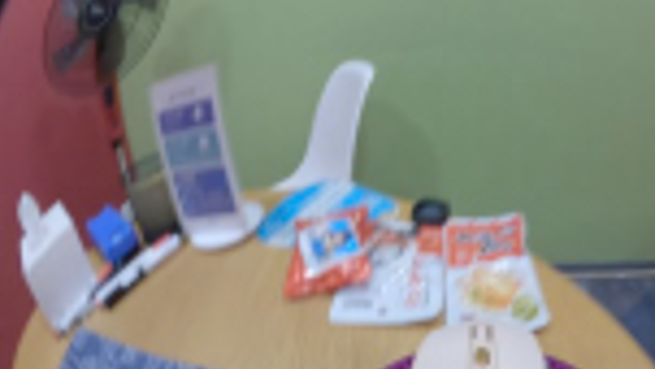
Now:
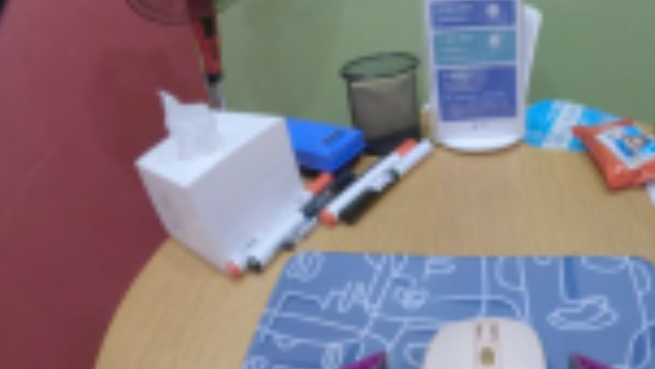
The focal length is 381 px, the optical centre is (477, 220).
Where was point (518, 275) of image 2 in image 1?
out of view
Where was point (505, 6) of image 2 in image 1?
[206, 108]
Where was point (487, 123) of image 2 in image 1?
[217, 220]
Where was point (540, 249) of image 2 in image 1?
[189, 356]
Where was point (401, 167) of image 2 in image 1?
[147, 264]
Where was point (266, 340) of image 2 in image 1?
out of view
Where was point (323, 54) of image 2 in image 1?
hidden
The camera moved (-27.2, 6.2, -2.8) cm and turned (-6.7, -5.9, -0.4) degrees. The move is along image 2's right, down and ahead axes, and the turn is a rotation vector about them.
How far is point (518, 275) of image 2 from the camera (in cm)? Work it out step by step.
Same point in image 1: out of view, so can't triangulate
Estimated depth: about 27.8 cm
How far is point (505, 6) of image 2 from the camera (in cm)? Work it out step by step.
Same point in image 1: (206, 108)
Lens distortion: too large to triangulate
Estimated depth: about 34.1 cm
